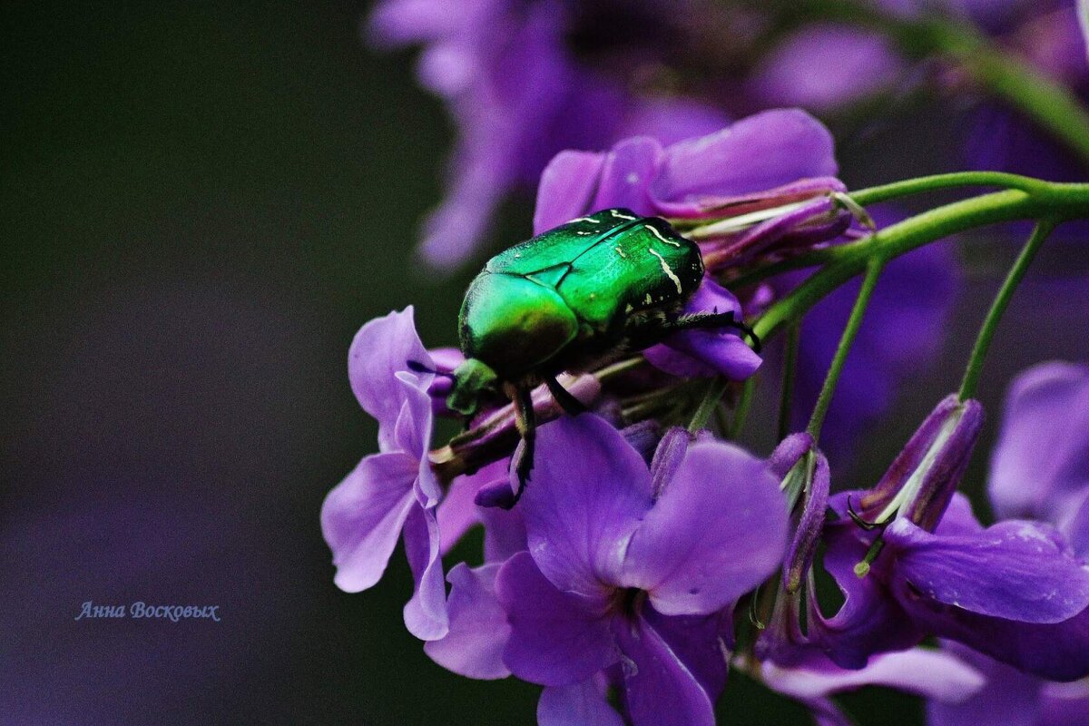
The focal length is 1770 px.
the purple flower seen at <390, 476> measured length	2.1 cm
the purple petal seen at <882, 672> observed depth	12.9 cm
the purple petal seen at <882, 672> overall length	1.6 cm
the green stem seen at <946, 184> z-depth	11.4 cm
